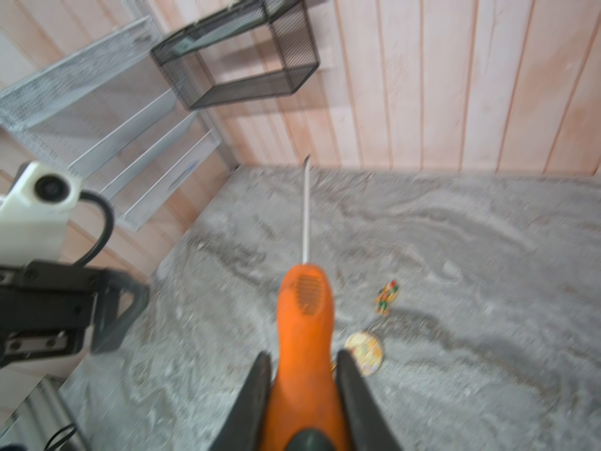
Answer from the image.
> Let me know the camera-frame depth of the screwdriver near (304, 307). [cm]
9.0
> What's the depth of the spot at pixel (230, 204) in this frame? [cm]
75.9
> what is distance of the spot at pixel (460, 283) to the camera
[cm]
39.3
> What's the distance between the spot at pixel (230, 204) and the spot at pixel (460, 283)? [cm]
60.6
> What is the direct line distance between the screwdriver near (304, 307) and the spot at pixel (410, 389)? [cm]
33.3
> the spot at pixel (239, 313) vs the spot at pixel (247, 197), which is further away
spot at pixel (247, 197)
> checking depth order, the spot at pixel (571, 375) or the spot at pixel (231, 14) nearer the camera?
spot at pixel (571, 375)
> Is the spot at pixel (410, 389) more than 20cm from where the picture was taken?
yes
